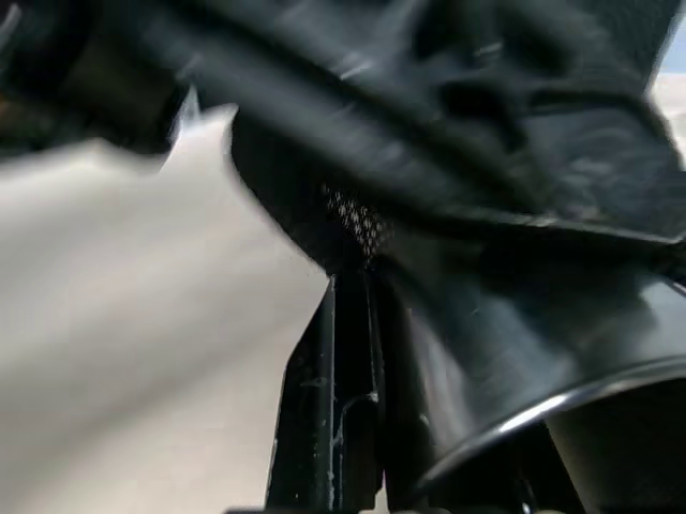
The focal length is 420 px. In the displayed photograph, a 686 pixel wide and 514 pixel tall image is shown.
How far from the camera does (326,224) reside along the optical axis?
10.5 centimetres

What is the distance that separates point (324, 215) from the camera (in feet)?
0.341

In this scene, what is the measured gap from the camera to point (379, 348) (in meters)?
0.063

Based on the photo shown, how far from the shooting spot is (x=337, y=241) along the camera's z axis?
0.344 ft

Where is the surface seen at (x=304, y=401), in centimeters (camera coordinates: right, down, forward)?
(-0.5, 2.0, 5.9)

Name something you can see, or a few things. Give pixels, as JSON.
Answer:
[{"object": "pouch fabric", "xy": [354, 213]}, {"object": "metal cup", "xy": [513, 353]}]

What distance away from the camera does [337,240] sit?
105 millimetres

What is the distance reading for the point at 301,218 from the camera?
105 mm

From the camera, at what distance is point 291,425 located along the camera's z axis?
0.058 metres

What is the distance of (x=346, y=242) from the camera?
4.05 inches
